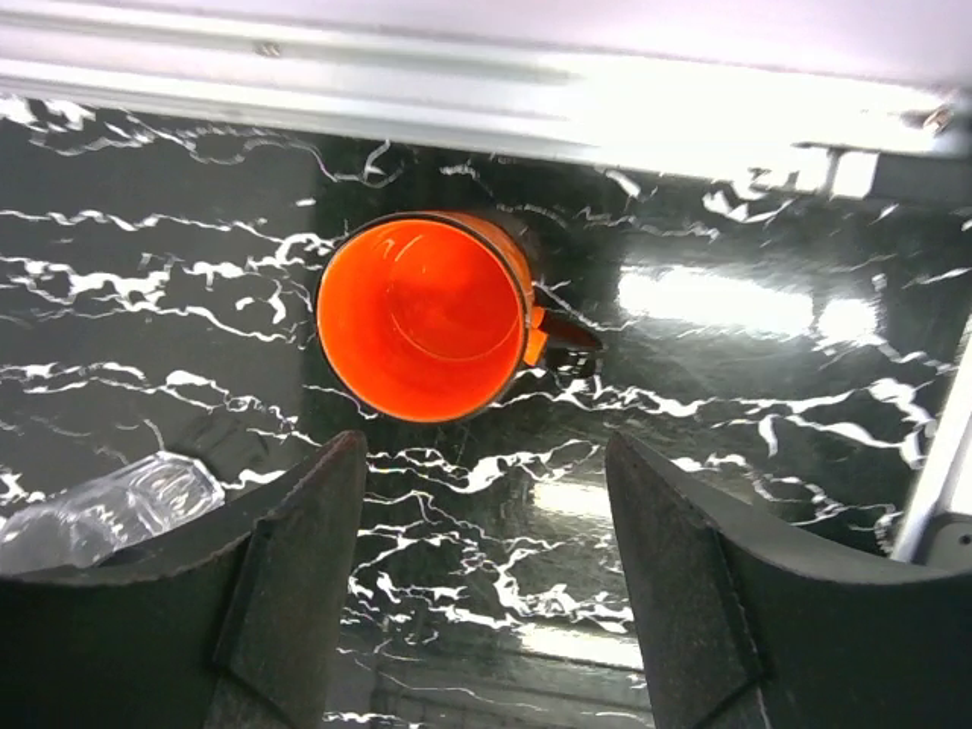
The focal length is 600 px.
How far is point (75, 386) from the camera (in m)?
0.370
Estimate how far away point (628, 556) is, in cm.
13.0
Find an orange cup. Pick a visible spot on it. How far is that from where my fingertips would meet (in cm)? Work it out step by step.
Where the fingertips would meet: pixel (484, 448), depth ~ 14.9 cm
Orange cup: pixel (430, 319), depth ~ 32.1 cm
Forward = object depth - fingertip depth = 32.1 - 14.9 = 17.2 cm
Right of the fingertips ~ -3.1 cm
Down from the fingertips ~ -4.7 cm
Distance = sqrt(forward**2 + right**2 + down**2) = sqrt(17.2**2 + (-3.1)**2 + (-4.7)**2) = 18.1 cm
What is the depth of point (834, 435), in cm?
31.6
